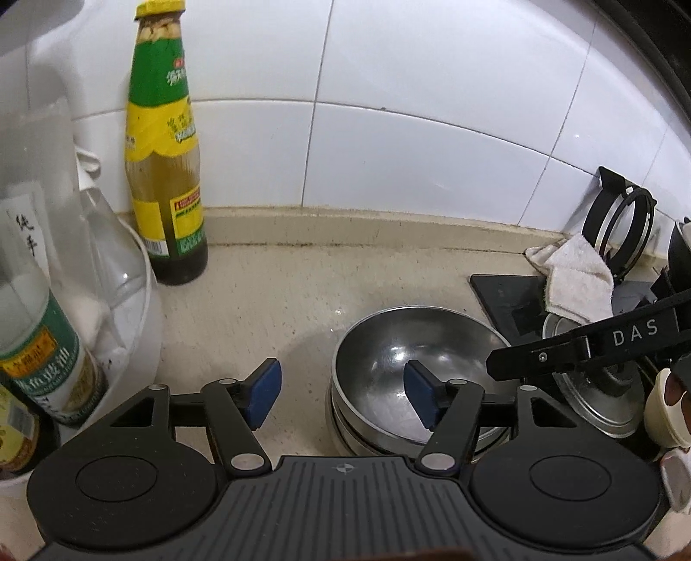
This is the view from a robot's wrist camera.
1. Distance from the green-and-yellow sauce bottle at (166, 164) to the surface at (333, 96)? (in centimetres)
17.1
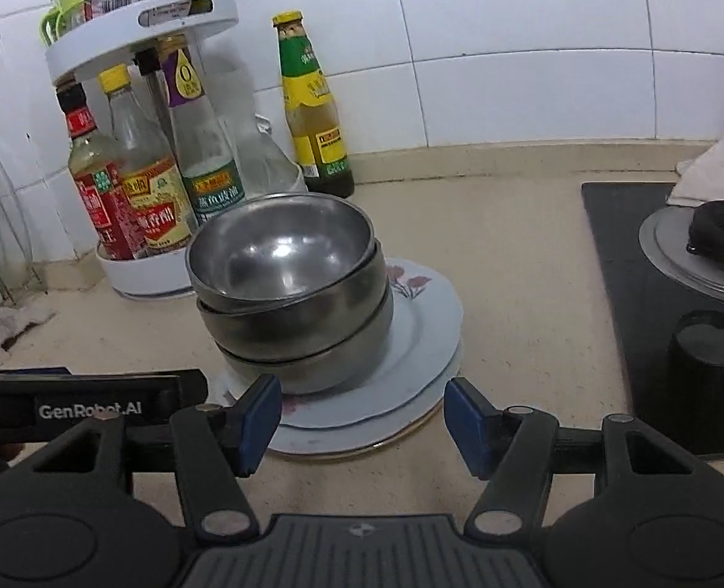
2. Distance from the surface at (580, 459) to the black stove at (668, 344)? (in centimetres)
26.0
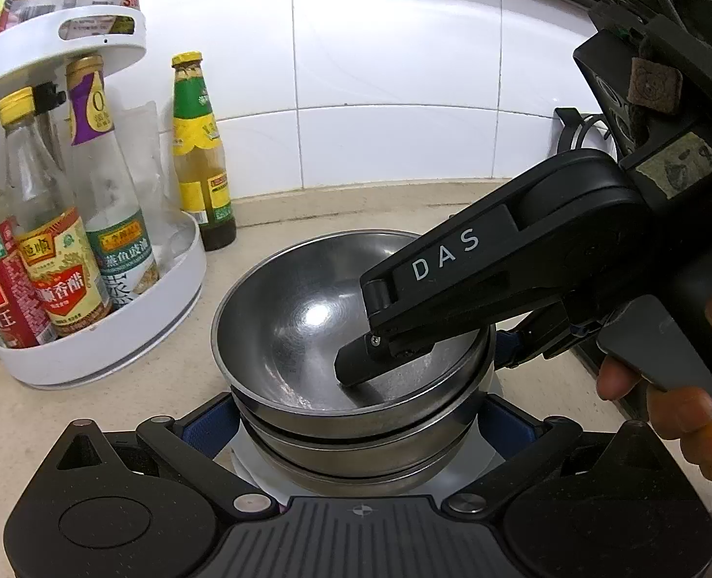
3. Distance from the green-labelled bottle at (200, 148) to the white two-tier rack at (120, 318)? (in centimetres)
23.5
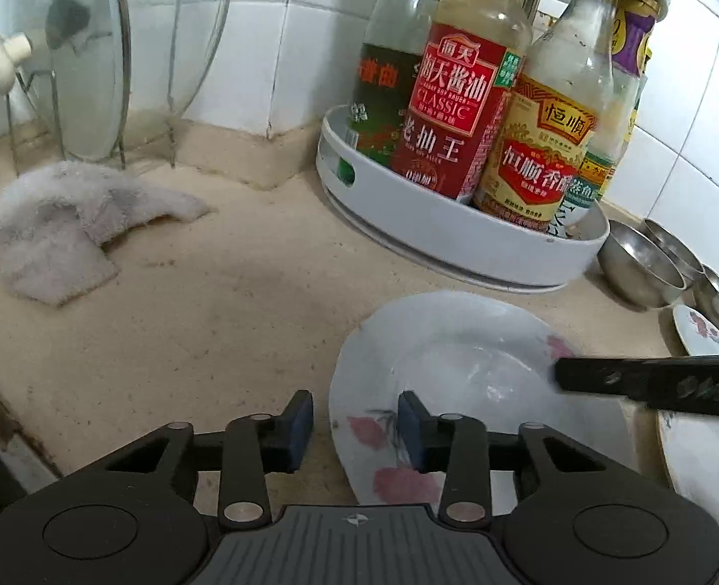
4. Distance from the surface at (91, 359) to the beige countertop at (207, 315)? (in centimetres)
7.1
